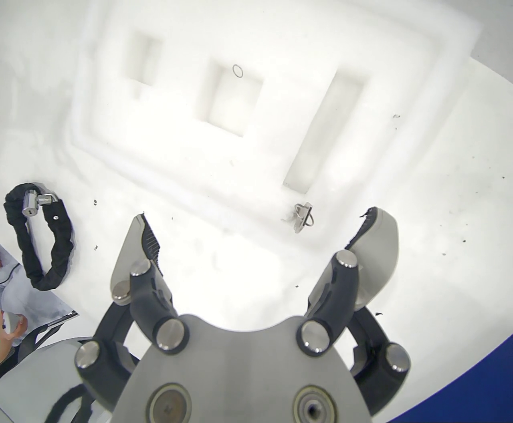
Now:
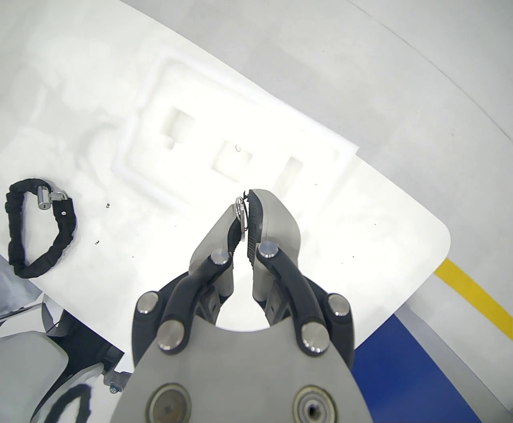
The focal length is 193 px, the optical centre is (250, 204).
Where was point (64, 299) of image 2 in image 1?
[84, 311]
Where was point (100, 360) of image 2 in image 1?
hidden
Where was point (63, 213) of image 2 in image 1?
[55, 217]
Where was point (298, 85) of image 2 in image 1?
hidden
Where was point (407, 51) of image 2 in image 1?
out of view
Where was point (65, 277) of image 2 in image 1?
[78, 287]
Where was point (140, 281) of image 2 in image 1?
hidden
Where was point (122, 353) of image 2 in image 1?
hidden
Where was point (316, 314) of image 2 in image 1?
on the gripper
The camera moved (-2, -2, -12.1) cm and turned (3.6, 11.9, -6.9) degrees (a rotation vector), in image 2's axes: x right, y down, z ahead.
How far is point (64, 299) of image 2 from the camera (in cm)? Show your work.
In image 1: (84, 311)
Lens distortion: too large to triangulate
Estimated depth ≈ 40.0 cm
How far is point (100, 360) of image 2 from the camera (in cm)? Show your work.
In image 1: hidden, so can't triangulate
Estimated depth ≈ 67.7 cm
